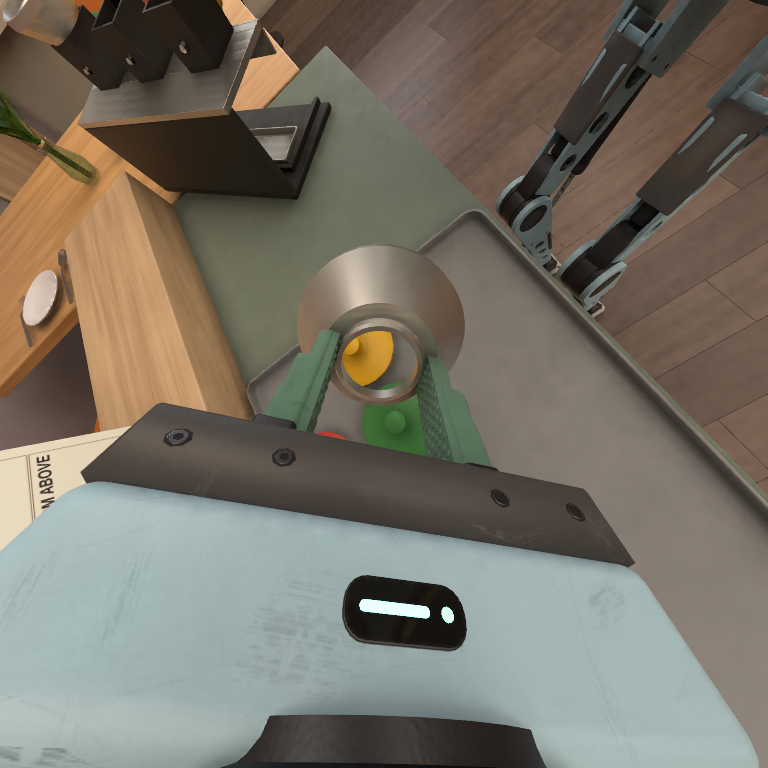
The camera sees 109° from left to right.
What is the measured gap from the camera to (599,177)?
1.028m

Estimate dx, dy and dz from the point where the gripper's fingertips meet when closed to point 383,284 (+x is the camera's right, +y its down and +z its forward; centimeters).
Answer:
(0.2, -3.7, -1.2)

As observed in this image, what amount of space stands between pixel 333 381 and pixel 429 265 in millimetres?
85

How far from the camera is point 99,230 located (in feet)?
1.715

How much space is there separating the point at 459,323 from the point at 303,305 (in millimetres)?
94

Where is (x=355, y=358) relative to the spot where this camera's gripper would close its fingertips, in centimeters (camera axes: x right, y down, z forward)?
(-3.7, -2.1, 22.1)

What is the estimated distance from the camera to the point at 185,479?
4.8 centimetres

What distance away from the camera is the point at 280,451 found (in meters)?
0.058

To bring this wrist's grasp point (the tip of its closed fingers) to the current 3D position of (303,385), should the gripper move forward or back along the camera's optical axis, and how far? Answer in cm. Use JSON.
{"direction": "back", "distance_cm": 5.4}

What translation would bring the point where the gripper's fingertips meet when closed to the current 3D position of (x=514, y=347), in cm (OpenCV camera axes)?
(15.5, -2.9, 16.9)

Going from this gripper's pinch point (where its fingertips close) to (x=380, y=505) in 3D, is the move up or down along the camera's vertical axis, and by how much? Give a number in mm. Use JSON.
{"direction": "down", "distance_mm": 38}

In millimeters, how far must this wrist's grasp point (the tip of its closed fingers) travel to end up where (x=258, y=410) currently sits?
336

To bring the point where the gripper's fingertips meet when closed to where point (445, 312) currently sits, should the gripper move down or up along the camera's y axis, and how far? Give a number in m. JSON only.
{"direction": "up", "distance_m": 0.027}

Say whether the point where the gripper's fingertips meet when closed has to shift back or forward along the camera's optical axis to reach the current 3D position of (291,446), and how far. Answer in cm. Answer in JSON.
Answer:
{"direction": "back", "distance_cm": 9.2}

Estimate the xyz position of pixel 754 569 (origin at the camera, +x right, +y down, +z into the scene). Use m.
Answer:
(0.312, 0.156, 0.231)

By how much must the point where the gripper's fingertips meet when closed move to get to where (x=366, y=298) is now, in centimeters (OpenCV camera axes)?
(-0.7, -2.9, -1.5)

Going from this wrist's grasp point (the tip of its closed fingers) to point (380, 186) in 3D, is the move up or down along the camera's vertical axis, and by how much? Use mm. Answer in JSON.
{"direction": "up", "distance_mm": 295}

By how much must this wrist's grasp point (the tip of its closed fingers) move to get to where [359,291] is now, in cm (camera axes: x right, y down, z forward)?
(-1.0, -3.4, -1.3)

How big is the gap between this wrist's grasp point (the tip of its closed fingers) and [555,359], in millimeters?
247

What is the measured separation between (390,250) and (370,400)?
0.083m
